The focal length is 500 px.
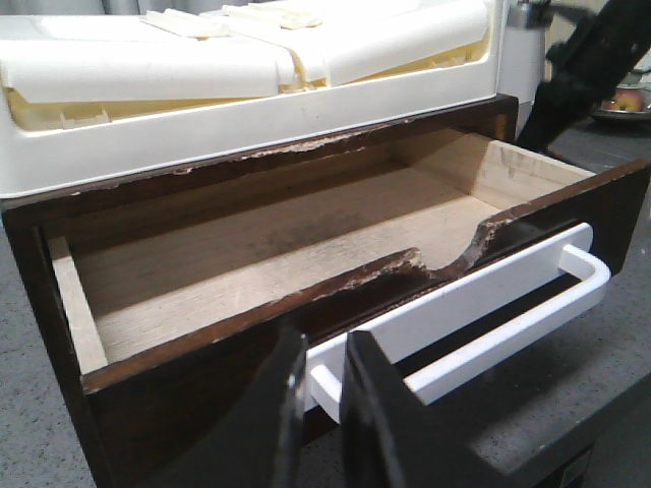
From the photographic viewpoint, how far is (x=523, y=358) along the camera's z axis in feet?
1.39

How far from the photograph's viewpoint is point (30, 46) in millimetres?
227

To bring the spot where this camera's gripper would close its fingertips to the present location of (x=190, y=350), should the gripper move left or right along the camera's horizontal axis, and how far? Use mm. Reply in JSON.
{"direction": "left", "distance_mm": 45}

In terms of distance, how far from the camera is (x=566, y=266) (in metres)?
0.27

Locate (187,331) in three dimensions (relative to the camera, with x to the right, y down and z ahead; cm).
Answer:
(-7.5, 5.9, 27.4)

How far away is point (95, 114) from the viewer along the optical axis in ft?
0.81

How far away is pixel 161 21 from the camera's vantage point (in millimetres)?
355

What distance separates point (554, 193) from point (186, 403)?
20.4 centimetres

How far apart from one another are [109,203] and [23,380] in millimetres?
267

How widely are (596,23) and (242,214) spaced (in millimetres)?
354

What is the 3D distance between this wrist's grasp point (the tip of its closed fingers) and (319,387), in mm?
83

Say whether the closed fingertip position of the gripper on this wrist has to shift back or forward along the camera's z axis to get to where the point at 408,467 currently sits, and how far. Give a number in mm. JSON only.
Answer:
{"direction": "back", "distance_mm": 52}

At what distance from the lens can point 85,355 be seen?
191 mm

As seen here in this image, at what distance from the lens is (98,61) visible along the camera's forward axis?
0.780 ft

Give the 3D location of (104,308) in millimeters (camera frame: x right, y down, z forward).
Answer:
(-129, 49, 294)

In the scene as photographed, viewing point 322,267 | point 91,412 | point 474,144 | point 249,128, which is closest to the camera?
point 91,412

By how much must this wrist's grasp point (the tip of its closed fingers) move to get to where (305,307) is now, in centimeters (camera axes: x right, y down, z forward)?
(-0.7, -0.1, 7.3)

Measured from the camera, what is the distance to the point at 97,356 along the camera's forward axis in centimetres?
19.0

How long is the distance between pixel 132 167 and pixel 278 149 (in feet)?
0.26

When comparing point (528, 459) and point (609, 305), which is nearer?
point (528, 459)

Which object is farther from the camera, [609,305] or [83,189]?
[609,305]

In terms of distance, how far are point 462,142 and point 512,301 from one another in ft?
0.60

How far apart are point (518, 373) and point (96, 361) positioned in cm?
33.4

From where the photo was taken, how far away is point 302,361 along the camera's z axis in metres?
0.09

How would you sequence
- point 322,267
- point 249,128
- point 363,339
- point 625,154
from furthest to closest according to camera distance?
point 625,154 > point 322,267 > point 249,128 > point 363,339

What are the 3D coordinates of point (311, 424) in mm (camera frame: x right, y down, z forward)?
(-6, 86, 215)

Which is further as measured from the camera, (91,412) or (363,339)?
(91,412)
